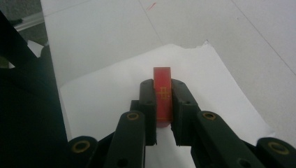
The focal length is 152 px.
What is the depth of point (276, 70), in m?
0.13
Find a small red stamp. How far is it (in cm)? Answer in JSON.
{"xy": [162, 93], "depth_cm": 9.4}
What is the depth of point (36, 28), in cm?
92.9
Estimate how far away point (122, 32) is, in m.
0.16
